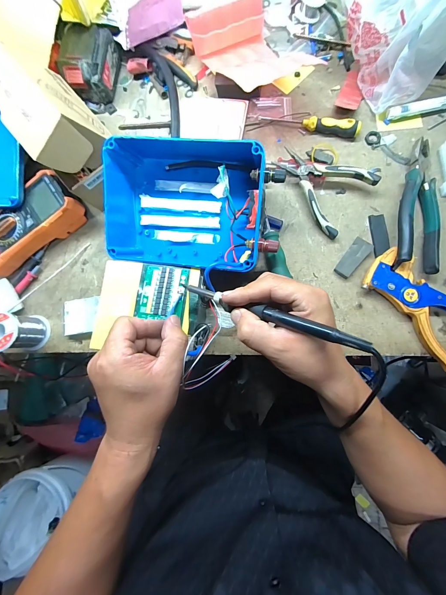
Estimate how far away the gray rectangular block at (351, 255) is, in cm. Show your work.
Opposite edges: (367, 241), (340, 276)
Actual size across the line of sight ≈ 6.3 cm
Apparent size = √((367 − 340)² + (276 − 241)²) = 44 px
Focal length ≈ 250 px
Depth = focal length × actual size ÷ apparent size = 250 × 6.3 ÷ 44 = 35.8 cm
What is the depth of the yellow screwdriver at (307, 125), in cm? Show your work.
Opposite edges: (258, 123), (361, 129)
Actual size across the line of sight ≈ 16.2 cm
Apparent size = √((361 − 258)² + (129 − 123)²) = 103 px
Depth = focal length × actual size ÷ apparent size = 250 × 16.2 ÷ 103 = 39.3 cm
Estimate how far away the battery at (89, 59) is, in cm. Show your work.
Opposite edges: (95, 25), (95, 104)
Actual size across the line of sight ≈ 13.7 cm
Apparent size = 104 − 25 = 79 px
Depth = focal length × actual size ÷ apparent size = 250 × 13.7 ÷ 79 = 43.4 cm
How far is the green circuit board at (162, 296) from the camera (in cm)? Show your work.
Opposite edges: (165, 265), (158, 319)
Actual size across the line of sight ≈ 6.9 cm
Apparent size = √((165 − 158)² + (319 − 265)²) = 54 px
Depth = focal length × actual size ÷ apparent size = 250 × 6.9 ÷ 54 = 31.9 cm
